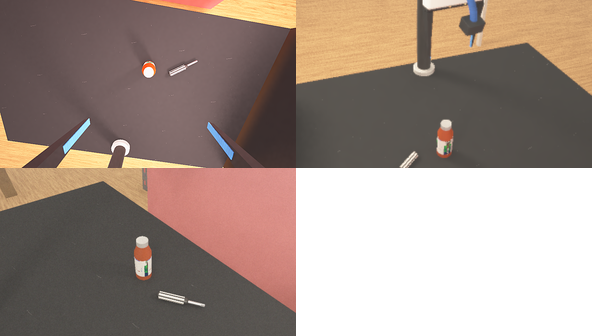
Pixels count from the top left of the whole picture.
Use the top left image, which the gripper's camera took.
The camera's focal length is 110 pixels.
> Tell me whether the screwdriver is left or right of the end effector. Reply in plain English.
It's right for the screwdriver.
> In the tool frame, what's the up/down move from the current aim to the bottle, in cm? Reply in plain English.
Just 1.0 centimetres up.
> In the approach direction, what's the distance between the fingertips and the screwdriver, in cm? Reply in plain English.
34.0 centimetres ahead.
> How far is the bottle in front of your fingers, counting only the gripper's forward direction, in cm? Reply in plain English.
23.2 centimetres in the pointing direction.
